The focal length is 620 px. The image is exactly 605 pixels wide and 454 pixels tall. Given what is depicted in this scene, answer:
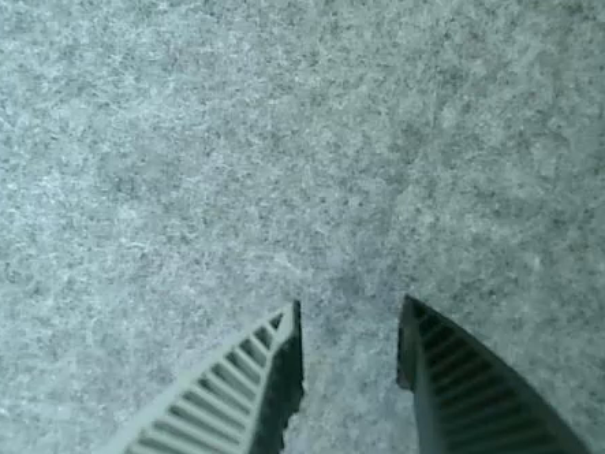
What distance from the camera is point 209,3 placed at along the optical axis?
161 mm

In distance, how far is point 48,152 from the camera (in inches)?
6.49

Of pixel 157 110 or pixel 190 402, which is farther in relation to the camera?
pixel 157 110

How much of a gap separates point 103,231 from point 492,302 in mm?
100

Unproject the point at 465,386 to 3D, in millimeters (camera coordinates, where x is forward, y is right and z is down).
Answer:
(102, 27, 27)

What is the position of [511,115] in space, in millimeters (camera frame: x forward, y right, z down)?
(151, 52, -28)

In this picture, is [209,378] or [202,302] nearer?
[209,378]

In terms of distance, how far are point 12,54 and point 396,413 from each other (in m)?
0.135

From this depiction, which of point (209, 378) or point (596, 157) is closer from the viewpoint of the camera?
point (209, 378)

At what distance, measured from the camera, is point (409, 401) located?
0.150 m

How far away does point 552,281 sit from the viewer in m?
0.148

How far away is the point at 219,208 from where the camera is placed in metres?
0.159

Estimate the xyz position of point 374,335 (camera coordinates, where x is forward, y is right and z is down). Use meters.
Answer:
(0.153, 0.018, 0.027)

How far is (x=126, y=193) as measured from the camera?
0.162m

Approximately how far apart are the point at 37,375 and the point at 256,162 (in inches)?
3.02

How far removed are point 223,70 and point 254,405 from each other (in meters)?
0.093

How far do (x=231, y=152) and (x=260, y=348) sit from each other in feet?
0.204

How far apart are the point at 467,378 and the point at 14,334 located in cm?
11.7

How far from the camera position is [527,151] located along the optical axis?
0.150 metres

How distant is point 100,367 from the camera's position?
0.160m

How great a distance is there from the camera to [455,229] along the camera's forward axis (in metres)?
0.152
